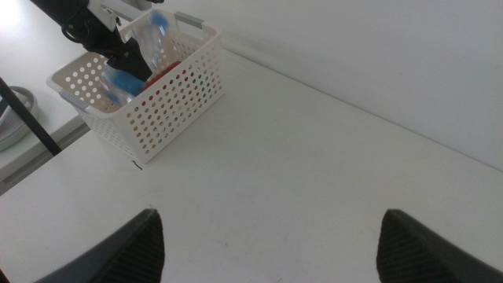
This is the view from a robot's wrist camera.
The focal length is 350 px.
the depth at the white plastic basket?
The depth at the white plastic basket is 0.584 m.

